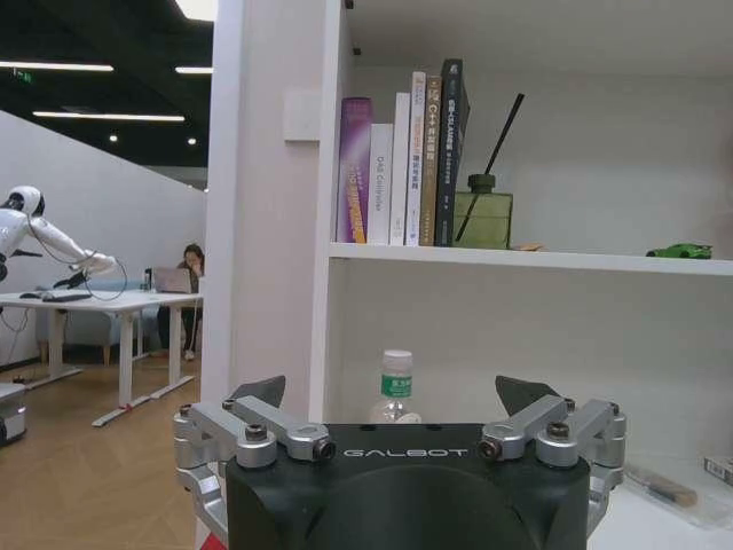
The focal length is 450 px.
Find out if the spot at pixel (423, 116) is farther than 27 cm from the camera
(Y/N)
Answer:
Y
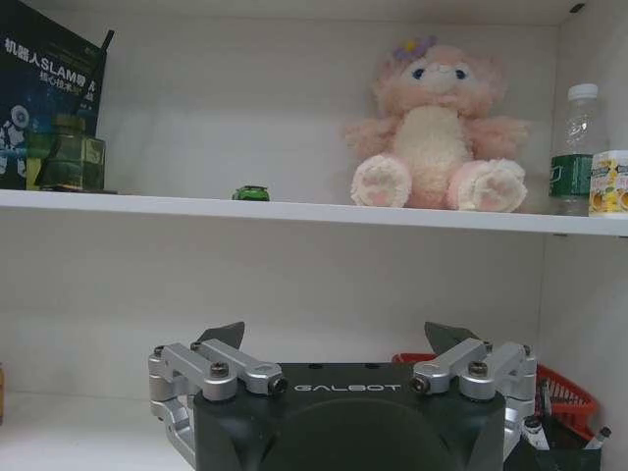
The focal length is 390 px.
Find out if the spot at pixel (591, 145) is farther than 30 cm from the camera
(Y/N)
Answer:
Y
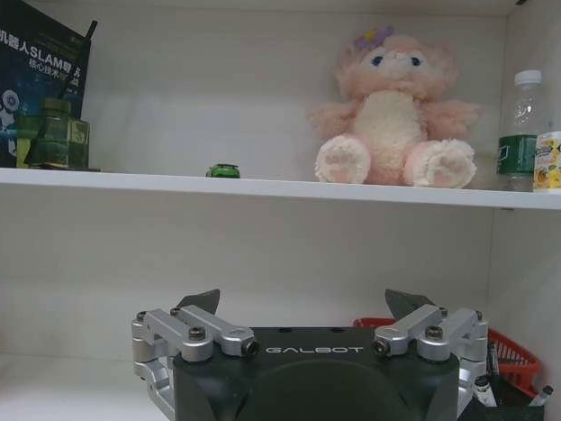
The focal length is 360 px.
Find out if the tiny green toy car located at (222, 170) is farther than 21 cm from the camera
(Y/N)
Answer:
Y
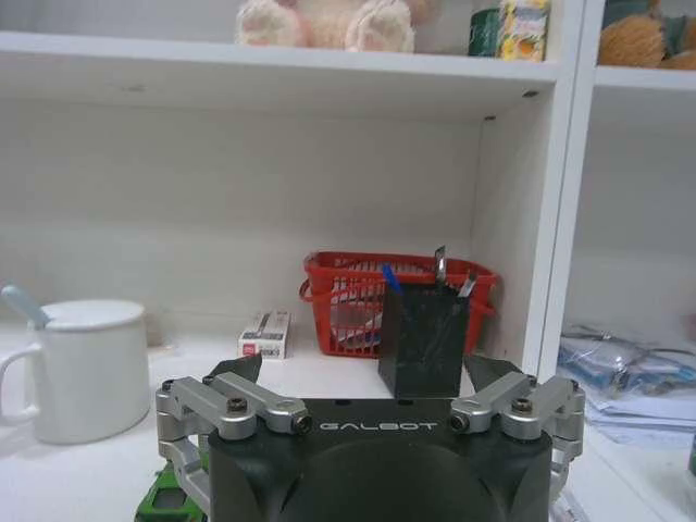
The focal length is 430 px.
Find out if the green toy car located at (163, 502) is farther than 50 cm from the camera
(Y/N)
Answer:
N
